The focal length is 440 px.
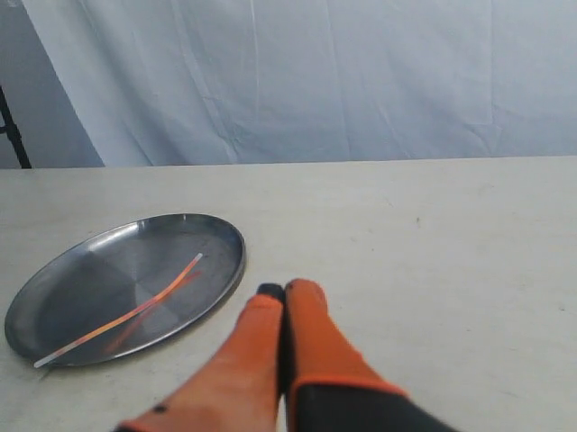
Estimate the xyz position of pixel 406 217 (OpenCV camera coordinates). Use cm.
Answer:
(14.6, 2.4, 54.4)

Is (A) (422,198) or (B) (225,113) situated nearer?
(A) (422,198)

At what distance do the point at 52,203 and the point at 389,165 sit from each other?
595 millimetres

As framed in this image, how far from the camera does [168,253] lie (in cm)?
56.8

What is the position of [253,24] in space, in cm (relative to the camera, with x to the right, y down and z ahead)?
(-6.0, -31.4, 81.0)

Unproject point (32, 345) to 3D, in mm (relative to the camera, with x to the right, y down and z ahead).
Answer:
(-252, 147, 444)

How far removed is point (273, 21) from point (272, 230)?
417 millimetres

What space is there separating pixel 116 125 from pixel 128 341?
80.4 centimetres

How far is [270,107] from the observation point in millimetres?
887

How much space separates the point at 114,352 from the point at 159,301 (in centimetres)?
7.6

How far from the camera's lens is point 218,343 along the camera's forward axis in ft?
1.34

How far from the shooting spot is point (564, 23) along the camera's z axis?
63.0 centimetres

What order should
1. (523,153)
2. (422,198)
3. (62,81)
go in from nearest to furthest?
(422,198) < (523,153) < (62,81)

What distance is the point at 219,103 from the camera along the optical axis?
934 mm

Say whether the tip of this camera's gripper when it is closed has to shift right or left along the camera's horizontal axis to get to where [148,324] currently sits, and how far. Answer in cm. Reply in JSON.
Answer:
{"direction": "left", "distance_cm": 13.8}

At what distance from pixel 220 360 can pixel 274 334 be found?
0.01 metres

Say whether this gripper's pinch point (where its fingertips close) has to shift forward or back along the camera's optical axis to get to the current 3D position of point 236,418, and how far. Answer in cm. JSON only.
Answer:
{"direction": "back", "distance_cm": 6.0}

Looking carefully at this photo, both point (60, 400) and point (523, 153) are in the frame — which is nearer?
point (60, 400)

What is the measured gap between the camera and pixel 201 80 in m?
0.92

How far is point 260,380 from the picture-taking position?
0.07 metres

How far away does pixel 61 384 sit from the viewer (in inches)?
15.71

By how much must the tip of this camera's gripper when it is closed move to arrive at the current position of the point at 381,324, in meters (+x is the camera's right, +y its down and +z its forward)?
(0.084, 0.080, 0.271)

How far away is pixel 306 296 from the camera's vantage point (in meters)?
0.10

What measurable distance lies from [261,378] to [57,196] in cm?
87.1

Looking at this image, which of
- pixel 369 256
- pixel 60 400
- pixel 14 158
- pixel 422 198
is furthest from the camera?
pixel 14 158

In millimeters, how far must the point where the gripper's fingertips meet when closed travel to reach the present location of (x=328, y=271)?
360

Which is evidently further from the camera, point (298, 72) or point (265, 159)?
point (265, 159)
